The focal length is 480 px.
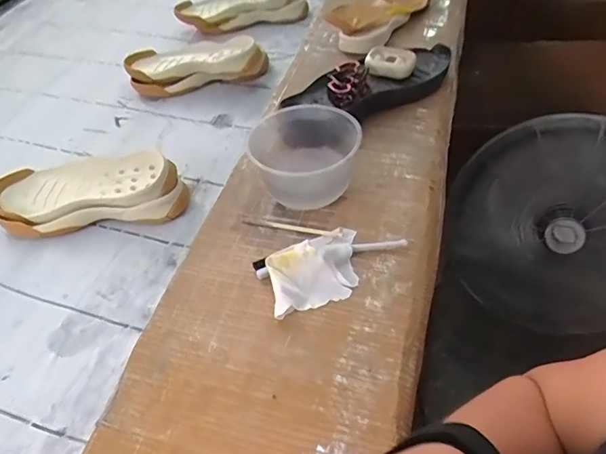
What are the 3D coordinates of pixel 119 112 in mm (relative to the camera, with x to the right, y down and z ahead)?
(-333, -208, 866)

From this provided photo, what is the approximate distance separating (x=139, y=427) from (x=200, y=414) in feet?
0.177

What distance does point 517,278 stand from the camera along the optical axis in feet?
4.278

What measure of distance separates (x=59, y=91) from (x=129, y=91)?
0.151 meters

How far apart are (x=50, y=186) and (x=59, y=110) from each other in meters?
0.270

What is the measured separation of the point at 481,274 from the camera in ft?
4.412

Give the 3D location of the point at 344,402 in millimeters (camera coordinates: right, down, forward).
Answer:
(36, 156, 424)

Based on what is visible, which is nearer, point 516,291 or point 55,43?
point 55,43

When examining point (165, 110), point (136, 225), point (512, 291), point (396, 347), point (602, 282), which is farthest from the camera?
point (512, 291)

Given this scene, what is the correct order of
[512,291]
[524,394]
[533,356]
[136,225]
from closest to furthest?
[524,394] → [136,225] → [533,356] → [512,291]

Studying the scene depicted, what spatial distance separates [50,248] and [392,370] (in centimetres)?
46.3

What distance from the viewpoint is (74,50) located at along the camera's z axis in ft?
3.526

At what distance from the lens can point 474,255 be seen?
142.2cm

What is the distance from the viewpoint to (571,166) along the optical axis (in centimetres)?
102.4

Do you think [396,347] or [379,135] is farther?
[379,135]

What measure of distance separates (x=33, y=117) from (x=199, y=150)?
35.3 cm

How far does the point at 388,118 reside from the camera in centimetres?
70.9

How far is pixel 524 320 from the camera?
1.116m

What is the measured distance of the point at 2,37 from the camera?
3.753ft

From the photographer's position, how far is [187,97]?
89.5 cm

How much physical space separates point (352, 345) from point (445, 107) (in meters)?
0.439

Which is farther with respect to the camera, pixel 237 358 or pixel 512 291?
pixel 512 291

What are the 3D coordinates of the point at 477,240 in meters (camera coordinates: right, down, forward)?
(0.502, 0.040, 1.371)
